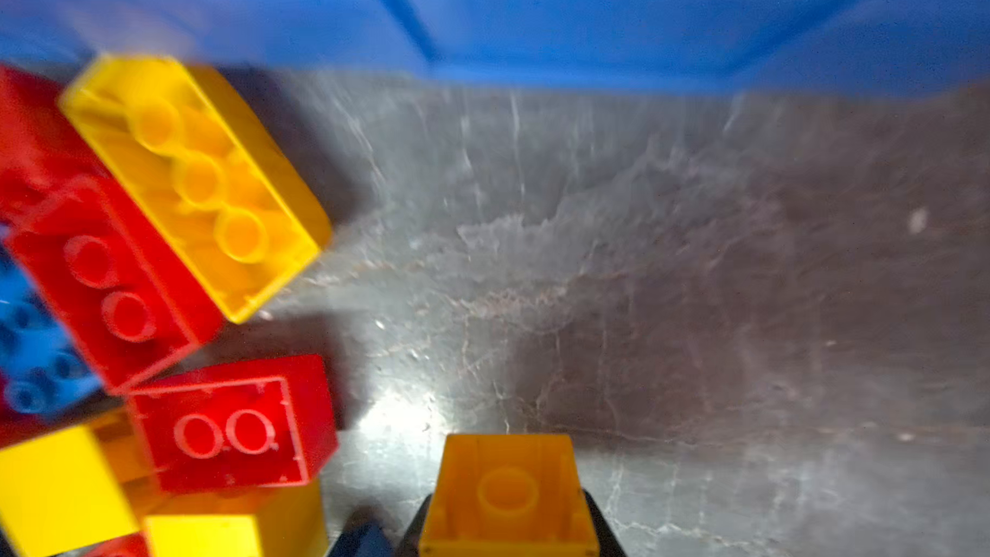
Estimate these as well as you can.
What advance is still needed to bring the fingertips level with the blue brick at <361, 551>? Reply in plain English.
About 0.5 inches.

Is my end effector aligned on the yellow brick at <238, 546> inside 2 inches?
No

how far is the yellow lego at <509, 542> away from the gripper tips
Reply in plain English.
My estimate: 1.0 inches.

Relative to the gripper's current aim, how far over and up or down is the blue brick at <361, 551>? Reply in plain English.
1.9 inches left and 1.3 inches down, roughly.

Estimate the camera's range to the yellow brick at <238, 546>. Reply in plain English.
Somewhere near 4.0 inches.

